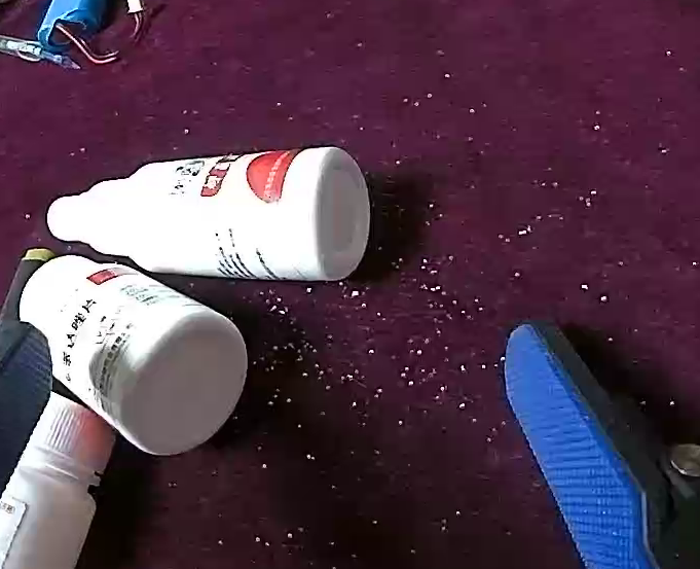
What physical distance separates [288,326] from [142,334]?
0.04 metres

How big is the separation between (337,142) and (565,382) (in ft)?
0.33

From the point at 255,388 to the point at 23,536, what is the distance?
0.207 feet

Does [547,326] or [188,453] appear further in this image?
[188,453]

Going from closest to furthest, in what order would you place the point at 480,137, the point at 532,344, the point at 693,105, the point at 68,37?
the point at 532,344
the point at 693,105
the point at 480,137
the point at 68,37

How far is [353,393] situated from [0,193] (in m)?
0.18

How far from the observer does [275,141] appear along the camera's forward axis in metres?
0.18

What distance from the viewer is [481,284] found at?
13.6cm

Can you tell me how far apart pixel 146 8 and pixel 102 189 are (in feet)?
0.44

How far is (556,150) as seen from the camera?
0.14 meters

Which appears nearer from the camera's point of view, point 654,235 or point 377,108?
point 654,235

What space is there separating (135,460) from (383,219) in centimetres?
8.5

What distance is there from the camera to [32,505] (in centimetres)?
11.5

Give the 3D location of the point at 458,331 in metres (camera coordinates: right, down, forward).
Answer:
(0.023, 0.010, 0.133)

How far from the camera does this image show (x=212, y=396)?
5.16 inches

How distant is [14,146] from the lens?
243 millimetres

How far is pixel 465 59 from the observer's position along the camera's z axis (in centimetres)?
16.7

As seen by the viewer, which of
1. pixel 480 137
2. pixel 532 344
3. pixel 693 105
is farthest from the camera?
pixel 480 137

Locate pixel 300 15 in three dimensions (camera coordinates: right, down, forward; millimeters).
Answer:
(-16, -93, 205)

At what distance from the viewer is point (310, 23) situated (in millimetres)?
201

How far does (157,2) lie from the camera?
25.2 centimetres

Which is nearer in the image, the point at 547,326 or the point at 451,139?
the point at 547,326

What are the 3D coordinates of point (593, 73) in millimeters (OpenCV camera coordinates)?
(64, -51, 147)
